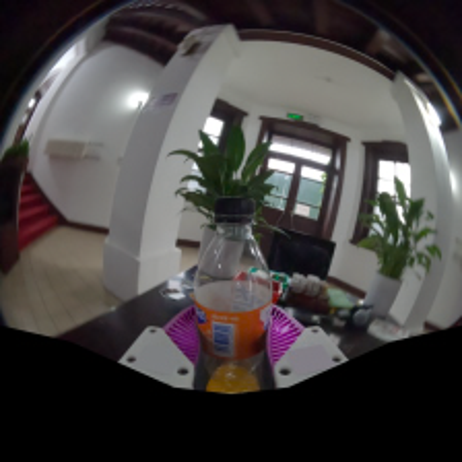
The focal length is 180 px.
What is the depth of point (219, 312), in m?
0.094
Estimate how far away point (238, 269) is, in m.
0.098
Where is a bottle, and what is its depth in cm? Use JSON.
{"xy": [234, 300], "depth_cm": 9.4}
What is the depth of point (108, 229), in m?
2.660
